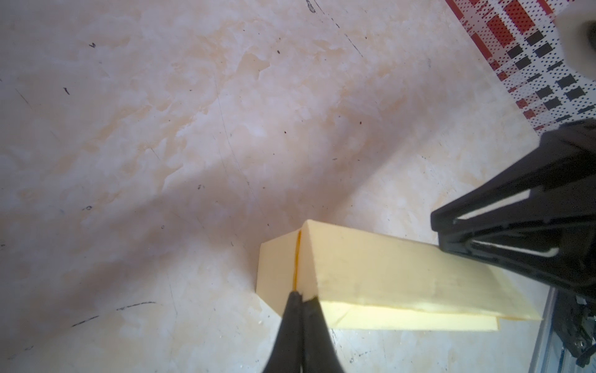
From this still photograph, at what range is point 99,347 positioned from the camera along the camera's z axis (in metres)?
0.143

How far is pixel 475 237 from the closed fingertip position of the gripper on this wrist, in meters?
0.106

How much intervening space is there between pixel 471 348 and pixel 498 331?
0.189ft

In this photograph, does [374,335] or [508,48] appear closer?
[374,335]

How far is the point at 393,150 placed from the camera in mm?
291

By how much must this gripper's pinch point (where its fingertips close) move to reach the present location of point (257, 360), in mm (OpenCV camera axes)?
(-36, 85, 79)

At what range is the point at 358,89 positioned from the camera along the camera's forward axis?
11.71 inches

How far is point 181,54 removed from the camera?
0.216 m

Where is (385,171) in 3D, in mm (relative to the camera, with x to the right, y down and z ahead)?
(109, -16, 276)

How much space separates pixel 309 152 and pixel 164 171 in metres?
0.143

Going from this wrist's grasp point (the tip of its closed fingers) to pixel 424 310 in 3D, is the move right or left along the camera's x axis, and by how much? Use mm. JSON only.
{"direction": "right", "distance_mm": 58}

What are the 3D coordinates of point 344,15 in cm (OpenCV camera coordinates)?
(6.5, -24.6, 32.7)

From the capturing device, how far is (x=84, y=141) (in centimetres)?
16.9

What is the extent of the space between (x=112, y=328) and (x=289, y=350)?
0.162 m

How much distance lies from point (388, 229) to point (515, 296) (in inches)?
5.00

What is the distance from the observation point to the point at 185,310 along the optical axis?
6.48 inches

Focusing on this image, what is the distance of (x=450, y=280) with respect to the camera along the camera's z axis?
0.383 feet

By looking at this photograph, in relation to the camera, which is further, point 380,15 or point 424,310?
point 380,15

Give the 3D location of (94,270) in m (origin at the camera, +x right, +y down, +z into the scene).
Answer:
(-0.150, 0.058, 0.151)

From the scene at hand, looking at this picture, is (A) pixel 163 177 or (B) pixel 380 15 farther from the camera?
(B) pixel 380 15

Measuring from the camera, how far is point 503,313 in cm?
11.6

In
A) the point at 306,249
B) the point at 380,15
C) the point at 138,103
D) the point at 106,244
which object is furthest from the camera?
the point at 380,15

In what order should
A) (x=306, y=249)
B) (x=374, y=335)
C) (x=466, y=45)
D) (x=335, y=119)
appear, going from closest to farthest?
(x=306, y=249), (x=374, y=335), (x=335, y=119), (x=466, y=45)

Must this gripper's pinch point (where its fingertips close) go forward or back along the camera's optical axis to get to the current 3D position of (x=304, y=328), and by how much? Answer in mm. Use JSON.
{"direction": "back", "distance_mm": 21}

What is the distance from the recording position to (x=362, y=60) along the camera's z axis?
1.034ft

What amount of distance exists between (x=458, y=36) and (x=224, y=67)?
50.5 cm

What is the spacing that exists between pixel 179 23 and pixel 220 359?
30.2cm
